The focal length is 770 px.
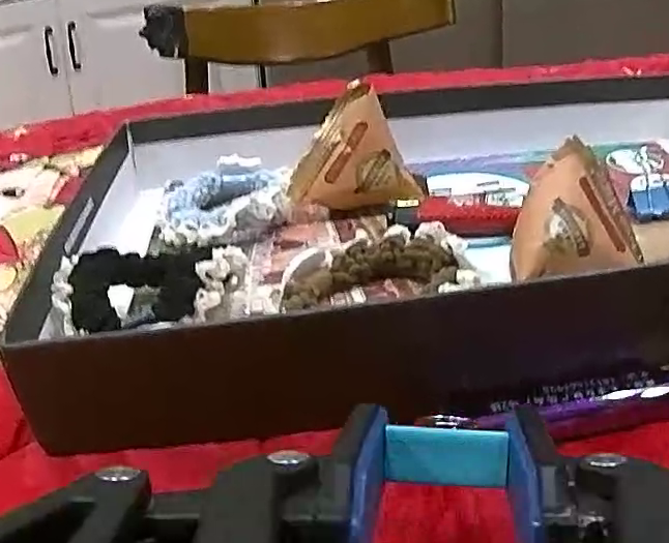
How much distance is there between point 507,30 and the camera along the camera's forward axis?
4.604 feet

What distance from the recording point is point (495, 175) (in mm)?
371

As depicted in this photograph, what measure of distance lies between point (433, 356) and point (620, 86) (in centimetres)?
26.6

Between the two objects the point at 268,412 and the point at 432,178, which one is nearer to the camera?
the point at 268,412

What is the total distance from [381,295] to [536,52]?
1.279 metres

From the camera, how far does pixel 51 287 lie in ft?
0.856

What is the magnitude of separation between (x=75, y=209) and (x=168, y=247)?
0.045 meters

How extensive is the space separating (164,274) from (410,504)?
12.1 cm

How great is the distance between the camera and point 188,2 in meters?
1.658

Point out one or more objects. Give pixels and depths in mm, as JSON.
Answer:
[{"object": "black box", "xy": [262, 359], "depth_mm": 212}, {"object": "blue binder clip", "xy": [445, 459], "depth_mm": 142}, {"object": "purple bar", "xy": [583, 410], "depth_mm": 207}]

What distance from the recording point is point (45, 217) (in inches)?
15.56

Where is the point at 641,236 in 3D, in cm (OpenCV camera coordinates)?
(12.8, -1.4, 30.7)

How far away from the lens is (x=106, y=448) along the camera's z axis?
0.734 ft

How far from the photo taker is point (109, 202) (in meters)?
0.347

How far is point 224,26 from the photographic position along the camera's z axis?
3.606 ft

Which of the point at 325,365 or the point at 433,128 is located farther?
the point at 433,128

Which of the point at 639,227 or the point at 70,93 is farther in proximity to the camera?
the point at 70,93

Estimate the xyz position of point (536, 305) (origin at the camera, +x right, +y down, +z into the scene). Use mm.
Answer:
(56, 10, 210)
